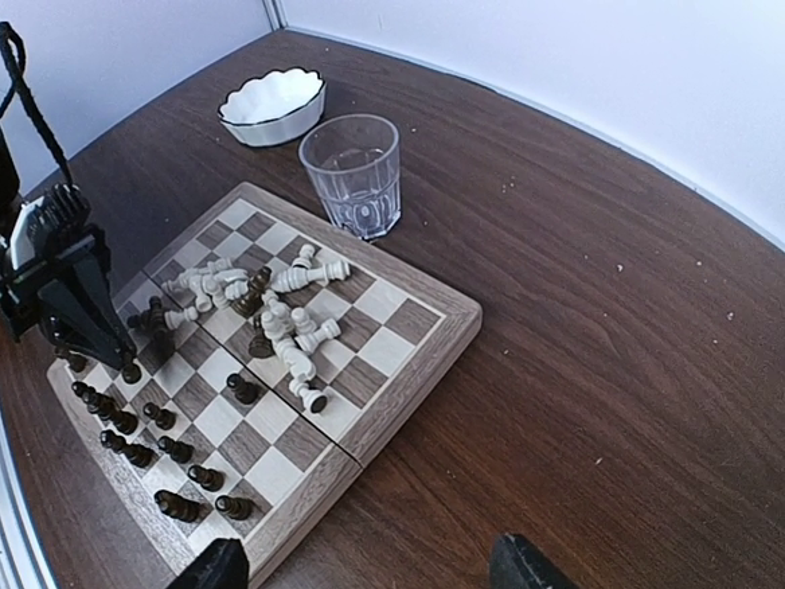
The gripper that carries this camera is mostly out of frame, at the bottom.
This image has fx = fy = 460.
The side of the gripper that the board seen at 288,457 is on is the left.
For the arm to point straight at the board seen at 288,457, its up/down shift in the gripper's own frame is 113mm down.
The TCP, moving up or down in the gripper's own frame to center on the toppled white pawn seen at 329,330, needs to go 51mm down.
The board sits 289mm from the camera.
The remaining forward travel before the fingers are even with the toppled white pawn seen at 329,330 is 232mm.
